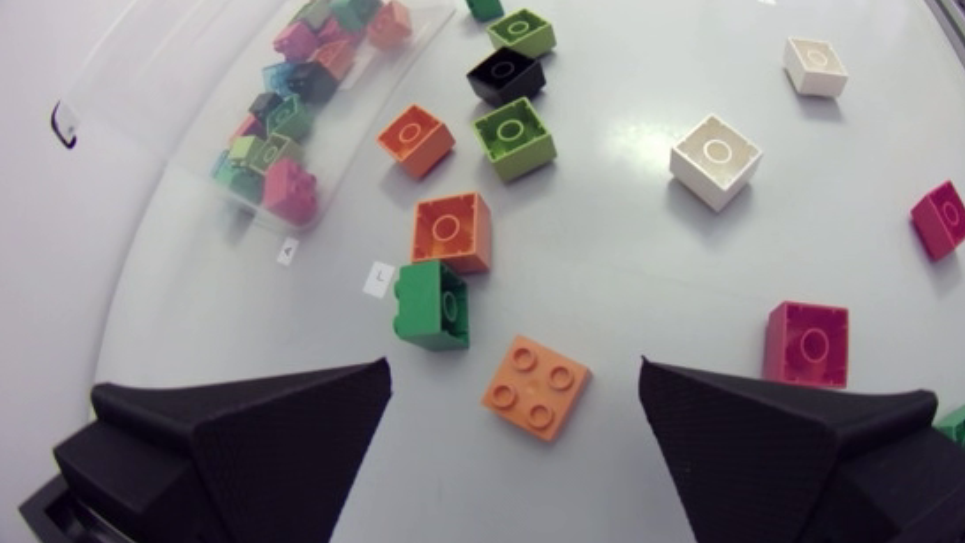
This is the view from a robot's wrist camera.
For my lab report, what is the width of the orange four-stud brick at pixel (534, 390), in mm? 32
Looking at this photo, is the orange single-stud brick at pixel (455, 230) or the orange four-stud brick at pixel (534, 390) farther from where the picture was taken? orange single-stud brick
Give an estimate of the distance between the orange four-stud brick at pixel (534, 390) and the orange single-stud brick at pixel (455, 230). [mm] 84
